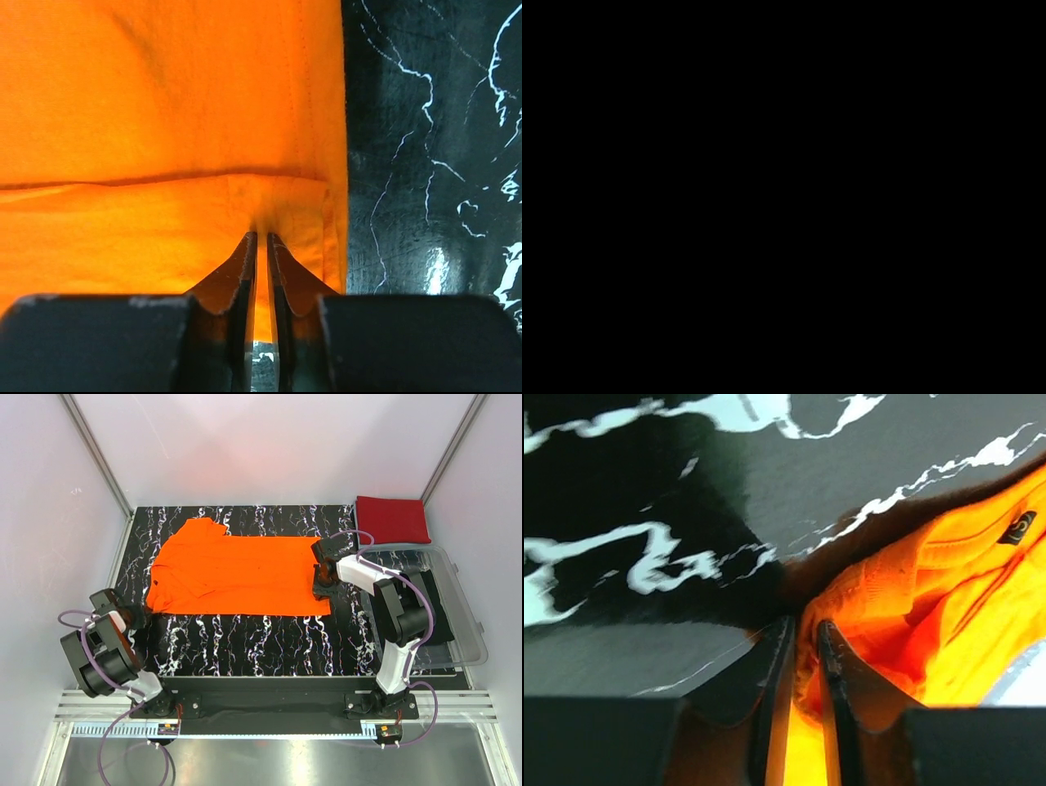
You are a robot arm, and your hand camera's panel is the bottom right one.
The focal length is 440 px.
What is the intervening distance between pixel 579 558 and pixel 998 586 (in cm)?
22.5

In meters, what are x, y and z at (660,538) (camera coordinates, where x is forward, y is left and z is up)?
(0.096, 0.027, 0.011)

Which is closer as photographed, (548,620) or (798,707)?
(548,620)

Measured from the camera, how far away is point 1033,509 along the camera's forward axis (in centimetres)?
20.1

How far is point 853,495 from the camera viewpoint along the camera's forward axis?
125 mm

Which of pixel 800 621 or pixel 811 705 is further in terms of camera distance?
pixel 811 705

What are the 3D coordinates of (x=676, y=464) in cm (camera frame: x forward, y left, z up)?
(8.6, 2.1, 2.5)

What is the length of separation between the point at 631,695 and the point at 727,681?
0.052 m

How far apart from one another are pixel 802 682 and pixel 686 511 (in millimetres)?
92

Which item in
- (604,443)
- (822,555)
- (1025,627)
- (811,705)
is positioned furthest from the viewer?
(1025,627)

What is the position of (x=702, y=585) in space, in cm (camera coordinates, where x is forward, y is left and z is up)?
(11.5, 2.1, 0.1)

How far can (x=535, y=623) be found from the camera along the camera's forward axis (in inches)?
3.68

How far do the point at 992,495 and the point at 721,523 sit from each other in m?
0.129

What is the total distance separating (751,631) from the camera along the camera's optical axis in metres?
0.143

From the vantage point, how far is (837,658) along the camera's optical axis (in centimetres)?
10.5

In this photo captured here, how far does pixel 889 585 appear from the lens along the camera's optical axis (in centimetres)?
15.2

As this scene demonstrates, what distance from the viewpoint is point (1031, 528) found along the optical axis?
224 millimetres

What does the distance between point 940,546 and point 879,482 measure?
5.4 centimetres

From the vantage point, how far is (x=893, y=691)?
0.282 feet

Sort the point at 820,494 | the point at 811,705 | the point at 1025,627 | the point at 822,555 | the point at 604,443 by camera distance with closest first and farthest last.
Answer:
1. the point at 604,443
2. the point at 820,494
3. the point at 822,555
4. the point at 811,705
5. the point at 1025,627

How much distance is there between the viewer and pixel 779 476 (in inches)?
4.06

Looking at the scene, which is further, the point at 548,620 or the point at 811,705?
the point at 811,705

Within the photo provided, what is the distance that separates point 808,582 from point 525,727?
0.370 feet
